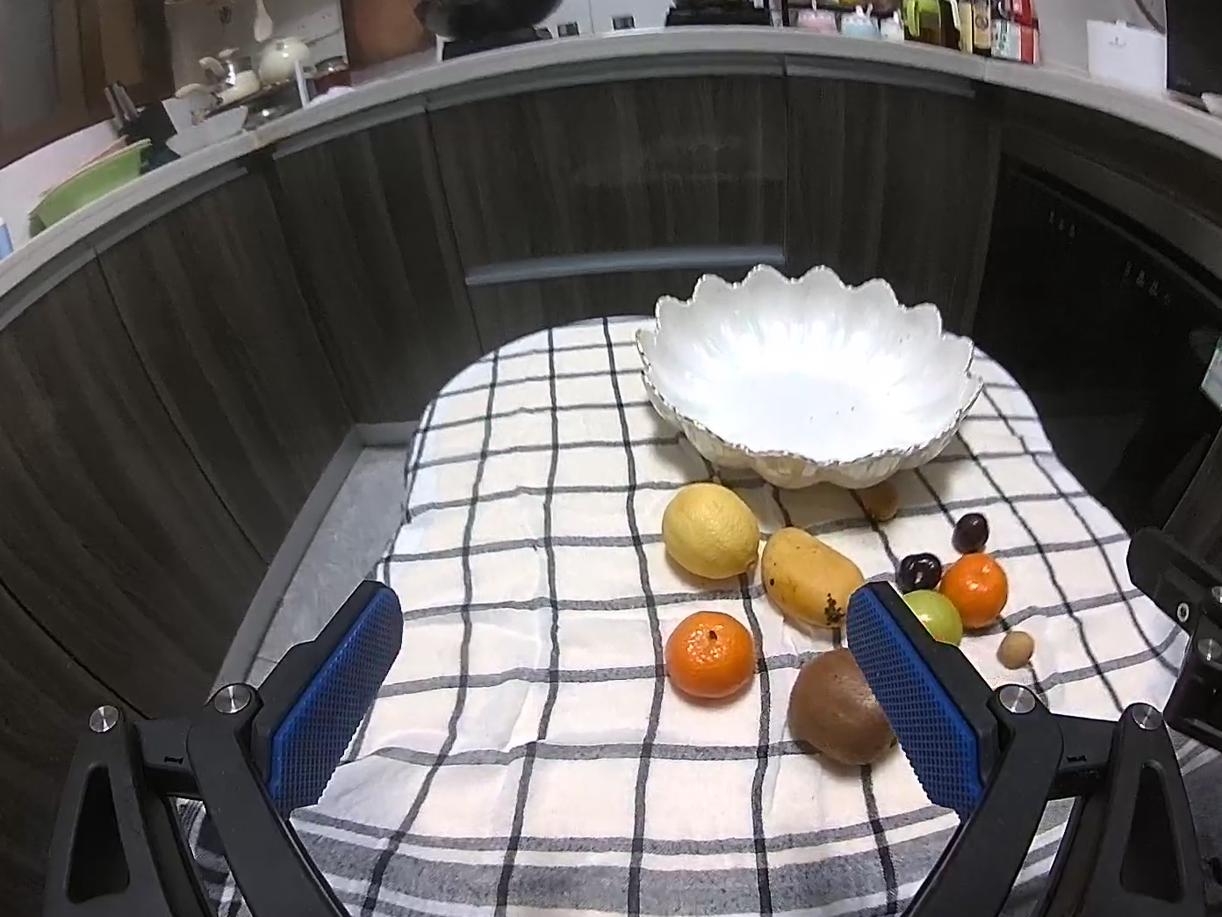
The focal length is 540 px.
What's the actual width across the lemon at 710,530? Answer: about 2.3 inches
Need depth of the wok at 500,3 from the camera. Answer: about 30.5 inches
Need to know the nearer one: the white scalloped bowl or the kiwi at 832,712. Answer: the kiwi
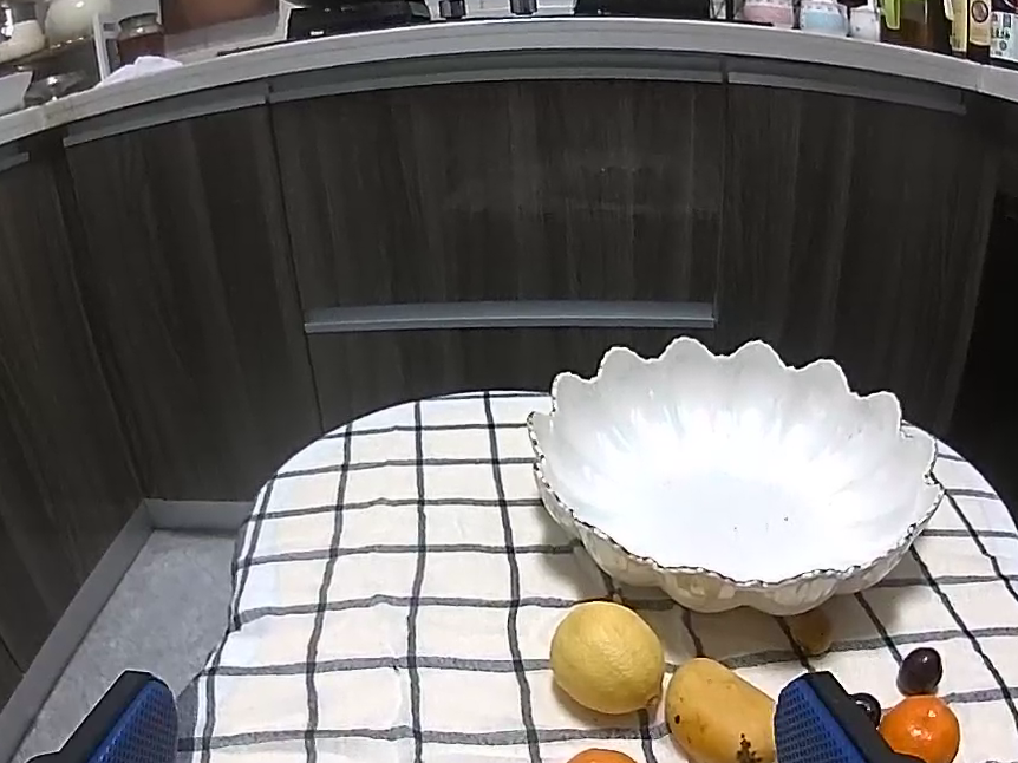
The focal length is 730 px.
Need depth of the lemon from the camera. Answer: about 13.7 inches
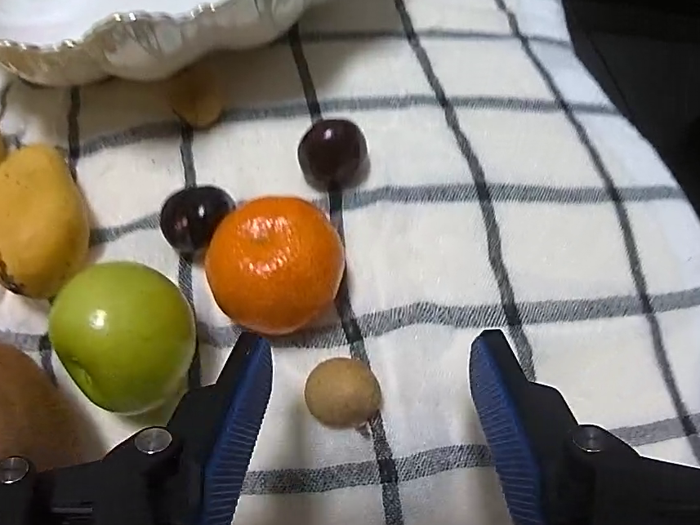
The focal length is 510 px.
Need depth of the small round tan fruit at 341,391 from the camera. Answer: about 5.8 inches
